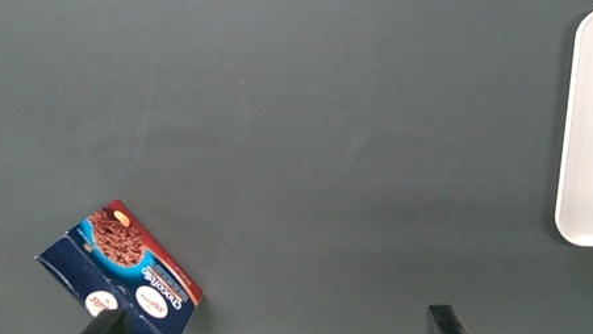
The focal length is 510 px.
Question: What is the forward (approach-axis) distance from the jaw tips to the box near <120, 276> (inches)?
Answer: 13.1

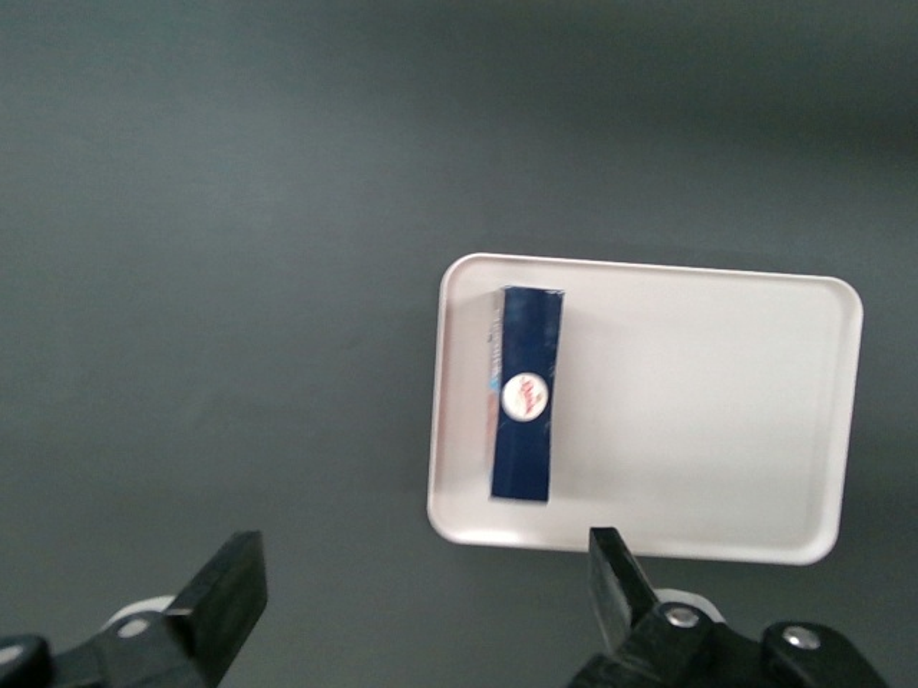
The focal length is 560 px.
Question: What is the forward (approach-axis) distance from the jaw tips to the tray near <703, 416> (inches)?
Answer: 12.4

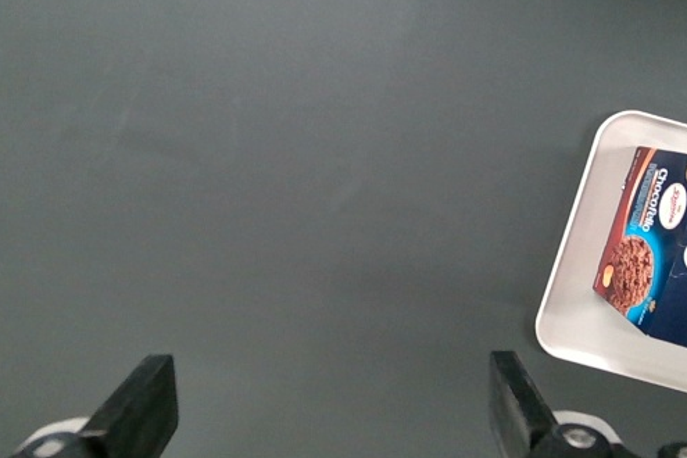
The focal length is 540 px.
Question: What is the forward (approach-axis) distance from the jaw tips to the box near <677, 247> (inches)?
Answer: 10.2

